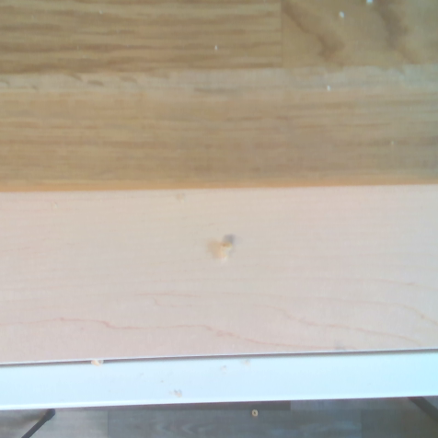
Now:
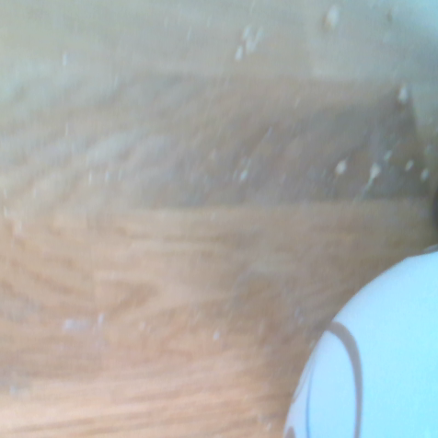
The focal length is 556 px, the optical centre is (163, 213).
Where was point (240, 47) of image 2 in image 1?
out of view
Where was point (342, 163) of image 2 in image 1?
out of view
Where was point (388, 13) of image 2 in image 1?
out of view
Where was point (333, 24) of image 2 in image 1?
out of view
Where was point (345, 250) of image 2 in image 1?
out of view
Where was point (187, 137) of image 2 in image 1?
out of view
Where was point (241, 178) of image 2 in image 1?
out of view
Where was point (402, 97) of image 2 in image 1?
out of view
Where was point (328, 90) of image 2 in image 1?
out of view
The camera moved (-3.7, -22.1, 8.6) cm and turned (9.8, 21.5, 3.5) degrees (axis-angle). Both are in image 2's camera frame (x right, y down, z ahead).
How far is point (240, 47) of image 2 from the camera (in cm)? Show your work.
Match in image 1: out of view, so can't triangulate
Estimated depth ≈ 21.5 cm
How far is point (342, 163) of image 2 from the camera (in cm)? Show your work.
Match in image 1: out of view, so can't triangulate
Estimated depth ≈ 22.2 cm
